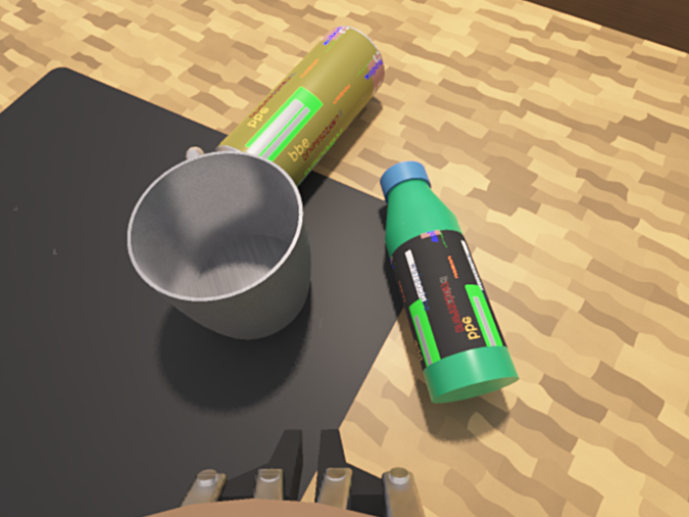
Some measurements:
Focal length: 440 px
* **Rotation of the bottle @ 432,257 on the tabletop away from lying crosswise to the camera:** 78 deg
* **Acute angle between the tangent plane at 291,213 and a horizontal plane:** 87 deg
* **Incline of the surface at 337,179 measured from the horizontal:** 3 deg
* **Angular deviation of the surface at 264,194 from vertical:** 3 deg
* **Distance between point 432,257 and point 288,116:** 125 millimeters
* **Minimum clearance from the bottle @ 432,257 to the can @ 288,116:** 45 millimeters
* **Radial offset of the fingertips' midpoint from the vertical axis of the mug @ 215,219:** 115 millimeters
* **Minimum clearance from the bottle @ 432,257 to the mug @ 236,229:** 45 millimeters
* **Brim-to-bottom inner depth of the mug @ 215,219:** 72 millimeters
